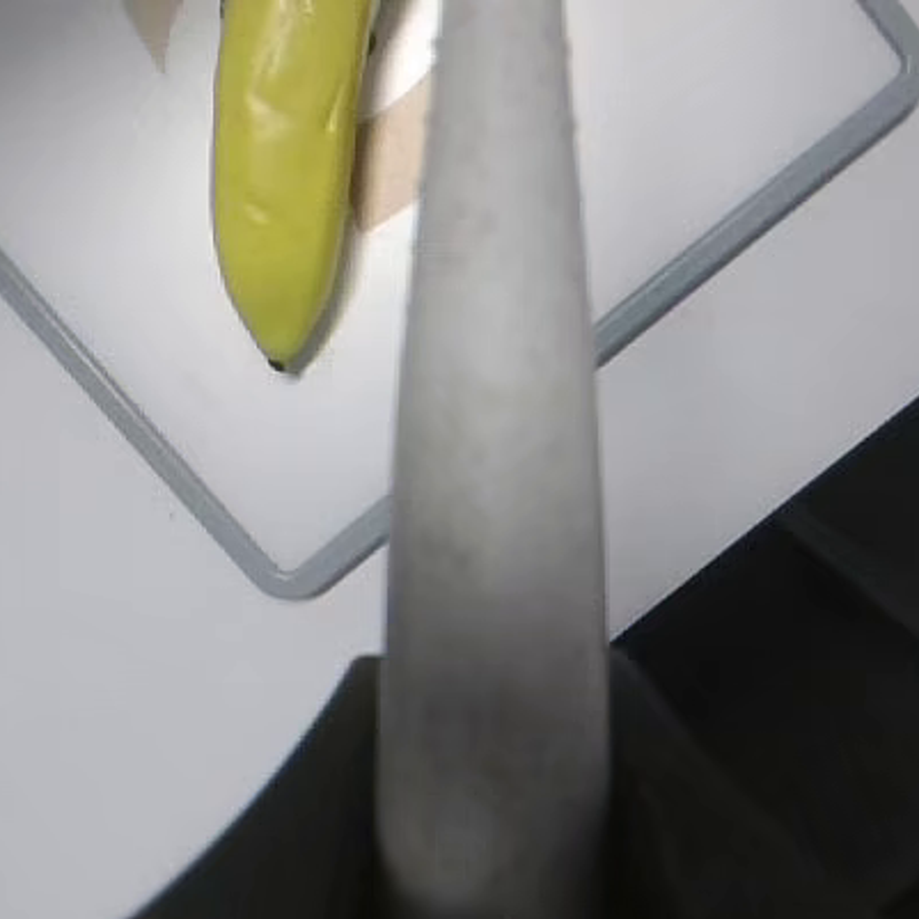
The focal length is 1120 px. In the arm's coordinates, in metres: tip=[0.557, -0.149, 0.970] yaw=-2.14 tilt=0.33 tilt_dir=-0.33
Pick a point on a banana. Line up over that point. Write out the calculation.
Banana: pixel (294, 56)
Where the gripper would land: (493, 743)
Error right in the picture ≈ -0.053 m
Error up in the picture ≈ 0.112 m
Picture right, in the arm's axes = (cos(yaw), sin(yaw)) = (cos(-2.14), sin(-2.14)) = (-0.539, -0.842)
Picture up, in the arm's axes = (-sin(yaw), cos(yaw)) = (0.842, -0.539)
Move = error right × picture right + error up × picture up = -0.053 × (-0.539, -0.842) + 0.112 × (0.842, -0.539) = (0.123, -0.016) m
Target = tip + move = (0.557, -0.149) + (0.123, -0.016) = (0.680, -0.165) m
Distance to move = √(0.123² + (-0.016)²) = 0.124 m
Lined up before moving (within 0.02 m)? 0.124 ≥ 0.02, so no
